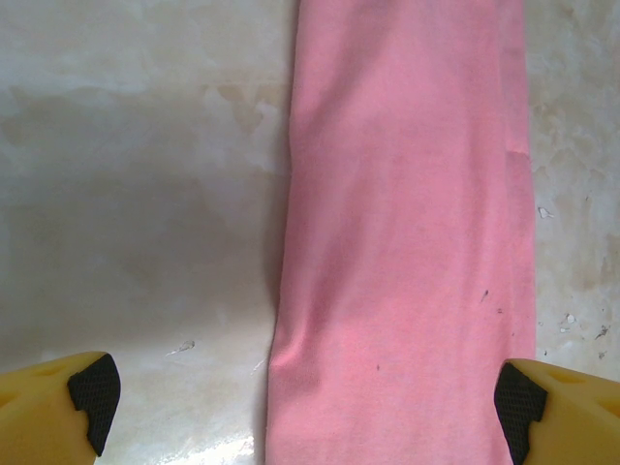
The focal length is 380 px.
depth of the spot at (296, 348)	16.1 centimeters
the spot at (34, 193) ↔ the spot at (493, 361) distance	23.0 centimeters
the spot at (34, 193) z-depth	12.5 centimeters
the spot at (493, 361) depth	21.1 centimeters
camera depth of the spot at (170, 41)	14.7 centimeters
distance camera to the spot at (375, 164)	18.6 centimeters
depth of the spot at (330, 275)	17.1 centimeters
